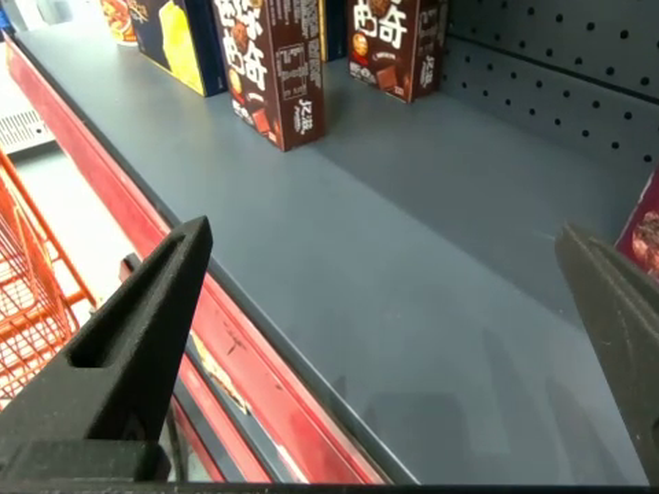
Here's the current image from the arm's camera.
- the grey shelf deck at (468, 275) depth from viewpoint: 0.28 m.
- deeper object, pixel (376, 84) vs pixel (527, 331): Pixel (376, 84).
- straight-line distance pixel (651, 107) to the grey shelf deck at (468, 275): 0.20 m.
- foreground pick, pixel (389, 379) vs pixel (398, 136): Pixel (389, 379).
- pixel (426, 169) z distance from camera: 0.36 m.
